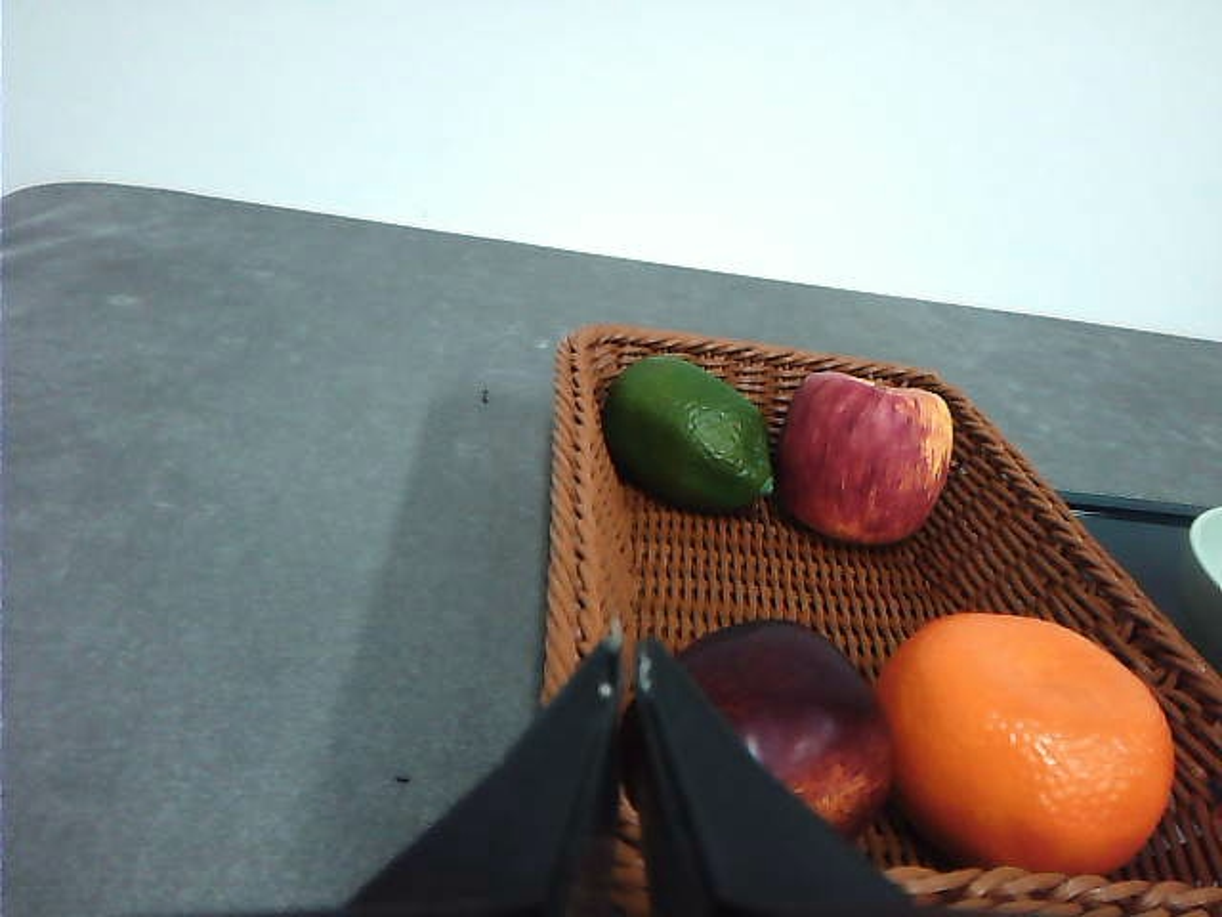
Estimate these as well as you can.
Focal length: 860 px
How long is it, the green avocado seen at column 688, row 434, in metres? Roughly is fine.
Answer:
0.08 metres
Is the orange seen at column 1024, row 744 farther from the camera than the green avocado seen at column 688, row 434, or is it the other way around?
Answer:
the green avocado
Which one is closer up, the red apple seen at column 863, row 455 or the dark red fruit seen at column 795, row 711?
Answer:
the dark red fruit
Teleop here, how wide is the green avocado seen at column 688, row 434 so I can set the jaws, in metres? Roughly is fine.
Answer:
0.06 metres
